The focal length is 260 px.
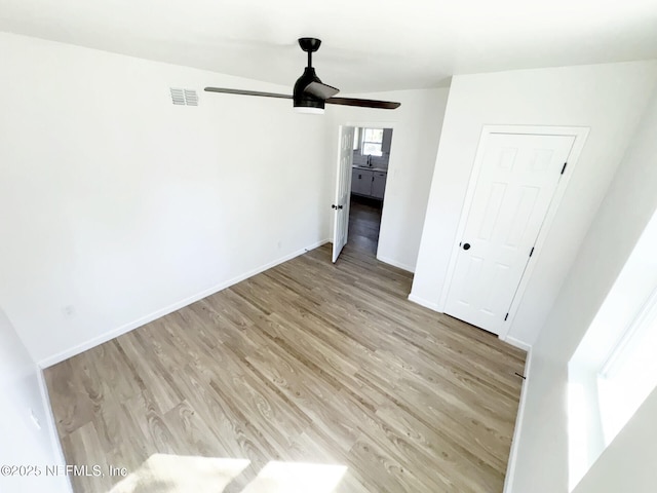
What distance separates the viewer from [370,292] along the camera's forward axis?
3.49 meters

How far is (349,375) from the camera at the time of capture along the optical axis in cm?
228

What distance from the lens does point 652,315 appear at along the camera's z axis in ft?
3.65

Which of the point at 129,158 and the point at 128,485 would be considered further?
the point at 129,158

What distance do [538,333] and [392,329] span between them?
4.50 feet

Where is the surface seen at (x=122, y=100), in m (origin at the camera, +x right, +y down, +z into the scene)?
(-1.68, -1.20, 2.13)

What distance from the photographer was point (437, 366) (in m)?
2.41

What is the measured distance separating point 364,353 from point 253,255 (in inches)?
80.3

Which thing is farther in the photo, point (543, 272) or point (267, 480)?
point (543, 272)

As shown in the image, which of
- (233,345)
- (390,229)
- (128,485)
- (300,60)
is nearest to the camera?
(128,485)

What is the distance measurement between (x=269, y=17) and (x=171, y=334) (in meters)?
2.75

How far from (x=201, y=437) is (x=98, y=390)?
991mm

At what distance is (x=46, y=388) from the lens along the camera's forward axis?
2020mm

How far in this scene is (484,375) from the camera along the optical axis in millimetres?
2332

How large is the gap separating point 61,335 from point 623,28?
4.30 metres

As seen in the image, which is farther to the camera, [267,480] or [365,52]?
[365,52]

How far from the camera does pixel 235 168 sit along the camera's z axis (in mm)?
3078

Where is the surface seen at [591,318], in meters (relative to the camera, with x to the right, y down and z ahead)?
(1.31, 0.36, 1.30)

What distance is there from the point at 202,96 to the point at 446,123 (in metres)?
2.42

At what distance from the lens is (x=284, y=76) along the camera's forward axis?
9.05 ft

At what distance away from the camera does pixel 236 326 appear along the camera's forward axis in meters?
2.78

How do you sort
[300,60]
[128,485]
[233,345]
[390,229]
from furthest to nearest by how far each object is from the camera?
[390,229], [233,345], [300,60], [128,485]

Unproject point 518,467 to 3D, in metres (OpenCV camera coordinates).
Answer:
(1.12, 1.30, 1.53)
